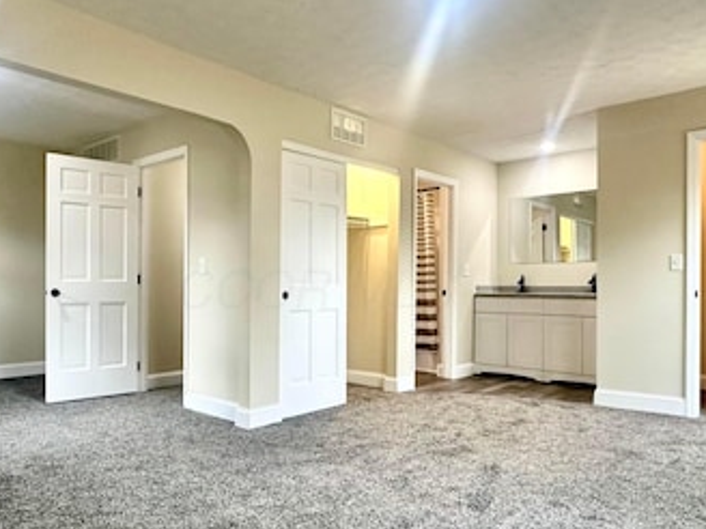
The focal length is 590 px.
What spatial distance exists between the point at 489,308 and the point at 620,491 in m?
3.52

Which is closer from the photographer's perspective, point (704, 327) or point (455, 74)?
point (455, 74)

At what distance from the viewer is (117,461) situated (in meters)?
3.13

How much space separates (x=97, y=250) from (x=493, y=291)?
162 inches

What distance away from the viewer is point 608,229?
4.80m

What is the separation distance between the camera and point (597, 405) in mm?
4764

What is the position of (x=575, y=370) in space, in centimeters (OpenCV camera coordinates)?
(209, 102, 571)

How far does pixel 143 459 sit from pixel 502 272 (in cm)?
469

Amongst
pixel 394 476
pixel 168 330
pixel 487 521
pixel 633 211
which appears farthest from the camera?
pixel 168 330

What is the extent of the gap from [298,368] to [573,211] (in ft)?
12.0

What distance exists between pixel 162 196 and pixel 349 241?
185cm

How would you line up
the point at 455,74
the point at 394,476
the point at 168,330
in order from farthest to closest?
the point at 168,330, the point at 455,74, the point at 394,476

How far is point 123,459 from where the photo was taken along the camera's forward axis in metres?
3.17

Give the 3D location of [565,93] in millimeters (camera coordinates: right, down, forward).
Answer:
(1512, -1224, 4433)

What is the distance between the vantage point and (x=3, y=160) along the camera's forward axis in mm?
5799

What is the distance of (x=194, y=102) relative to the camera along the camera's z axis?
3588 millimetres

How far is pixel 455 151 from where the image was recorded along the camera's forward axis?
6.16 m

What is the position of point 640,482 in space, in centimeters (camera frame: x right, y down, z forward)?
(140, 108, 295)

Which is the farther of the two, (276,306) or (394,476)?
(276,306)

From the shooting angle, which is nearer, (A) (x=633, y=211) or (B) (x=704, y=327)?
(A) (x=633, y=211)

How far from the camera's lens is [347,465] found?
3.14 m

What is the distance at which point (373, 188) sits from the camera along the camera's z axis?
19.4ft

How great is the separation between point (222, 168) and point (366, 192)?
6.52 feet
